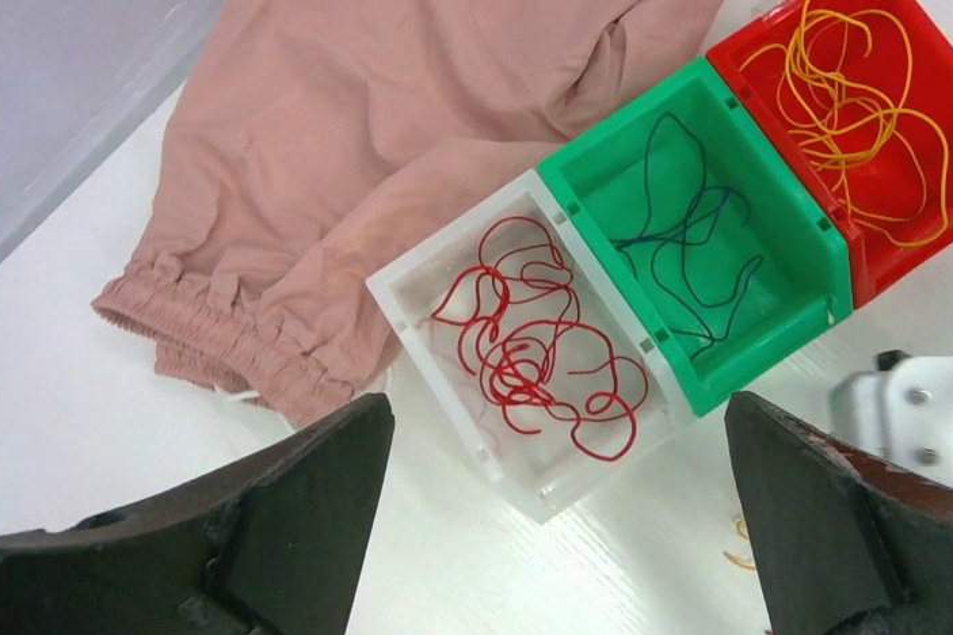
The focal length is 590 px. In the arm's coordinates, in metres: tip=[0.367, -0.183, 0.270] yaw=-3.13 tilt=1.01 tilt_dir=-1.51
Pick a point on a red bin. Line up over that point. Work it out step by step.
Red bin: at (949, 94)
Spot straight below the gripper: (593, 401)
Offset right in the image: about 0.217 m
Offset up in the image: about 0.177 m
Image right, in the arm's axes = (cos(yaw), sin(yaw)) = (cos(-3.13), sin(-3.13)) = (-1.000, -0.012)
Image up, in the arm's axes = (-sin(yaw), cos(yaw)) = (0.012, -1.000)
Move = offset right * image right + offset up * image up = 0.217 * (-1.000, -0.012) + 0.177 * (0.012, -1.000) = (-0.215, -0.180) m
New position = tip + move = (0.367, -0.183) + (-0.215, -0.180) = (0.152, -0.363) m
Length of the move = sqrt((-0.215)^2 + (-0.180)^2) = 0.280 m
Lined up before moving (within 0.02 m)? 0.280 >= 0.02, so no
